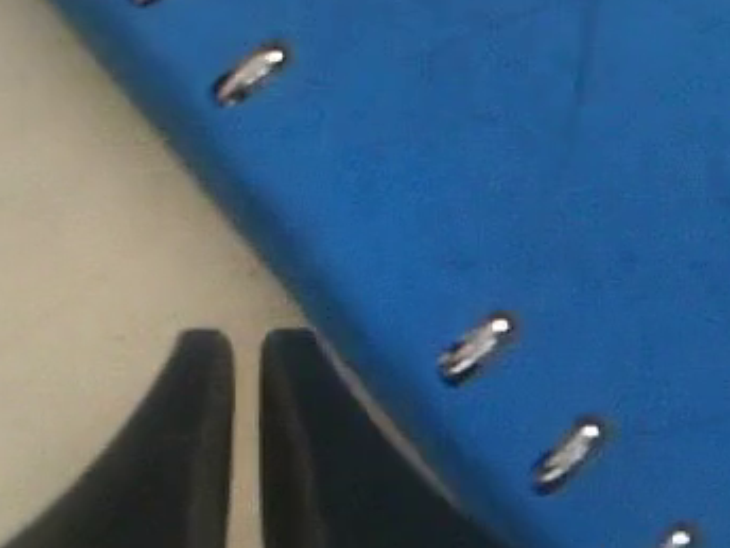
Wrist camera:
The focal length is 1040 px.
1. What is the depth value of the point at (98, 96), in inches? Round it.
7
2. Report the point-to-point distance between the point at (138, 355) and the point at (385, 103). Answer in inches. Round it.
2
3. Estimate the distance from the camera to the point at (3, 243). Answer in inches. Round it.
6
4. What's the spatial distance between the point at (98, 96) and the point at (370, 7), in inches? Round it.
2
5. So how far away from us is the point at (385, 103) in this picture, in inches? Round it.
6
